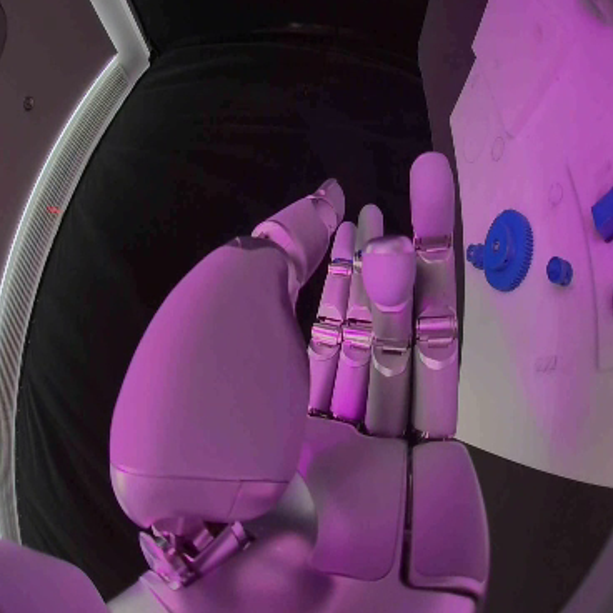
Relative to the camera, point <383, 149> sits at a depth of 703 millimeters.
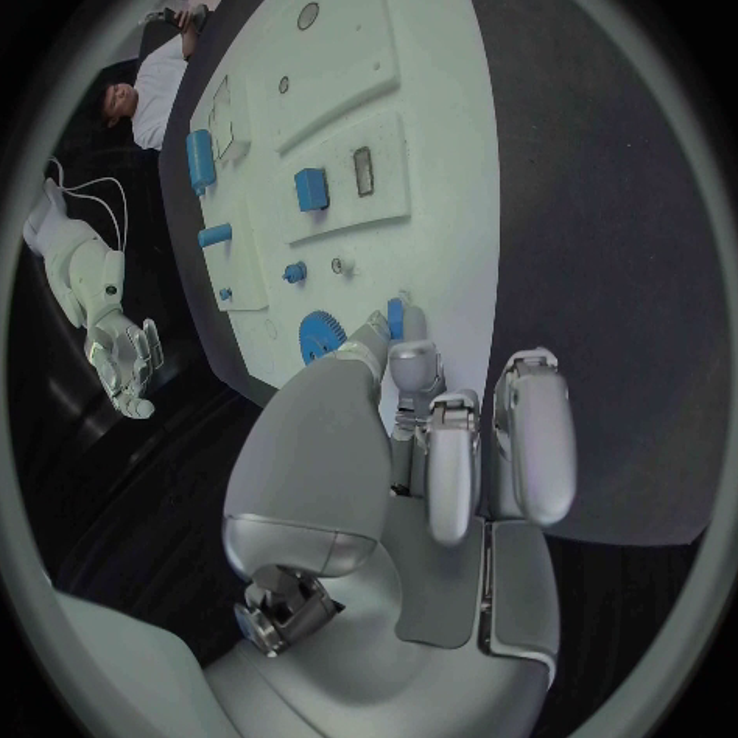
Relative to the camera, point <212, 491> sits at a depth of 599 millimeters.
